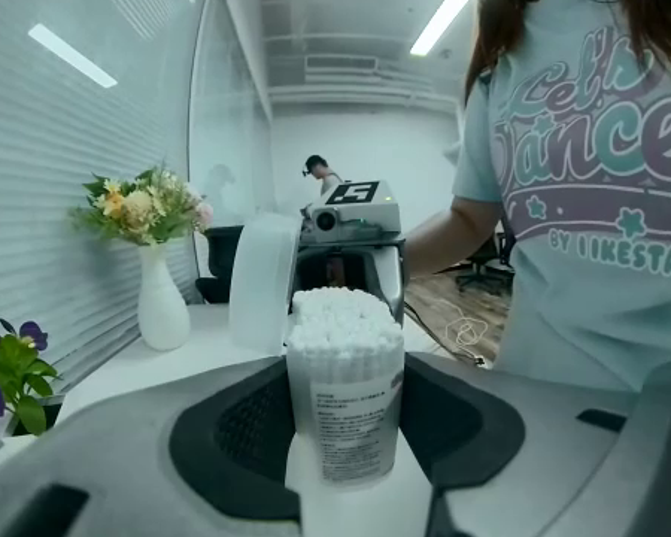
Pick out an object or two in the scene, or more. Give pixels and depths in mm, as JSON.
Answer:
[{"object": "cotton swab container", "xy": [343, 396], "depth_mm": 71}]

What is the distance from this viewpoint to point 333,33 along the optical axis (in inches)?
64.98

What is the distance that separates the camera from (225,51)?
86.1 cm

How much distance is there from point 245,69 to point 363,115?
186.5 centimetres

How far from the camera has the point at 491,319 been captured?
5.777ft

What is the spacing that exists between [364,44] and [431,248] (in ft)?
10.019

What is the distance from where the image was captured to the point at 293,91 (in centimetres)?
220.2

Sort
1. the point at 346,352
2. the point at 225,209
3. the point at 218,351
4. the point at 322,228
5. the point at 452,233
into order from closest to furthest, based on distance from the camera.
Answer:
1. the point at 346,352
2. the point at 322,228
3. the point at 452,233
4. the point at 218,351
5. the point at 225,209

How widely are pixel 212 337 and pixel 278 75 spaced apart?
9.963ft

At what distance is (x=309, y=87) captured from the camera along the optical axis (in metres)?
2.194

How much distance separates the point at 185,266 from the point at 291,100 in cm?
272.2

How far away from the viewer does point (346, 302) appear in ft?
0.314

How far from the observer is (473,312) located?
1.952 meters

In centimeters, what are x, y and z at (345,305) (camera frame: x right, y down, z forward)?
(0.4, 1.5, 9.4)

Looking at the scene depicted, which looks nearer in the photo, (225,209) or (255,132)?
(225,209)

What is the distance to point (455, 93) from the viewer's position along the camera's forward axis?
7.859ft

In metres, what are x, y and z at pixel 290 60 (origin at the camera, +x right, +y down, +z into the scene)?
(-0.579, -2.529, 2.066)

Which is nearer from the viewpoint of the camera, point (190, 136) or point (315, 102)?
point (190, 136)
